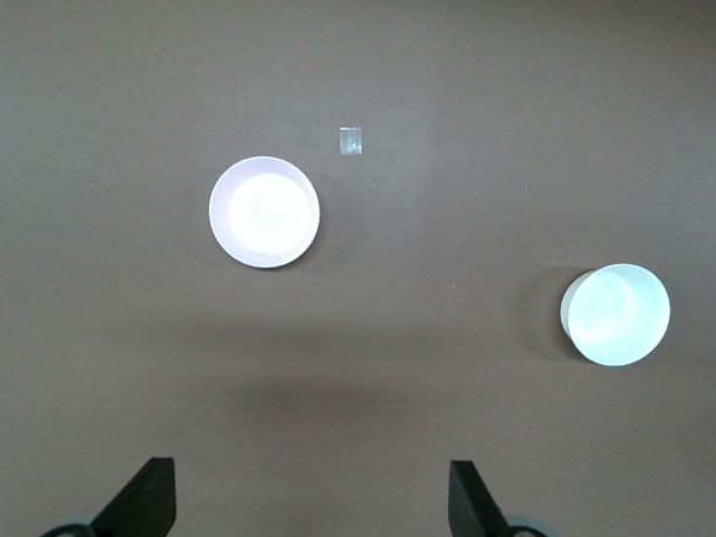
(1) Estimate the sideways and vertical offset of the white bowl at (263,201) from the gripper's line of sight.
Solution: Left: 83 mm, up: 135 mm
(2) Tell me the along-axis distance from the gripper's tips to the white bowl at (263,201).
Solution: Roughly 386 mm
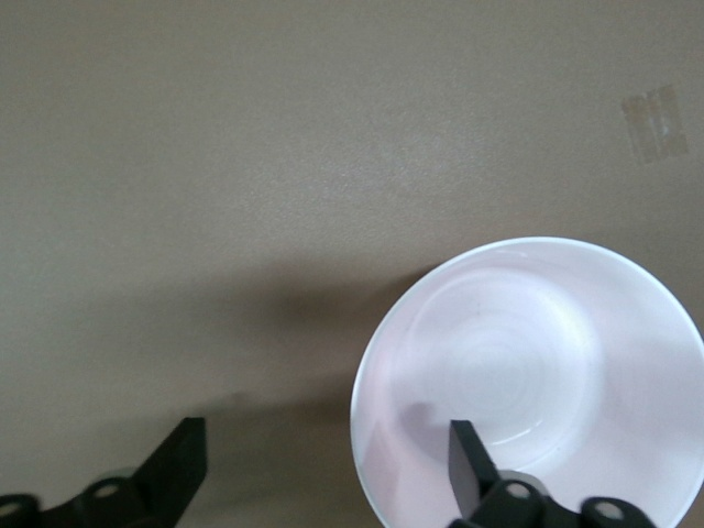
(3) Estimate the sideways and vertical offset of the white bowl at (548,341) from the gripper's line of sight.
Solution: Right: 89 mm, up: 32 mm
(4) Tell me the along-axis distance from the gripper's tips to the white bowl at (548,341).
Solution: Roughly 12 mm
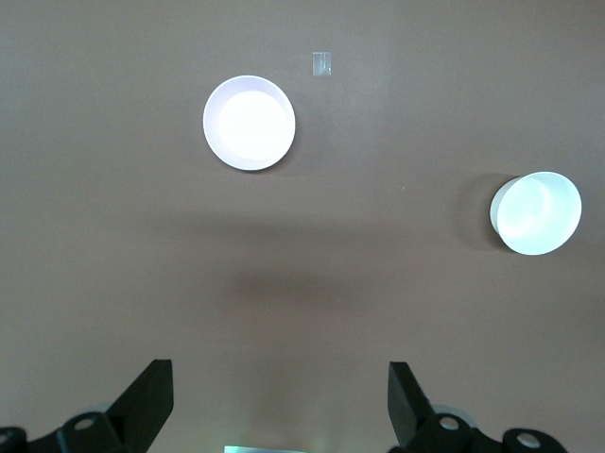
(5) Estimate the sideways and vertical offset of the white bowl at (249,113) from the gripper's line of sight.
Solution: Left: 68 mm, up: 193 mm
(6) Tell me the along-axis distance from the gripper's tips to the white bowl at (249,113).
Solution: Roughly 359 mm
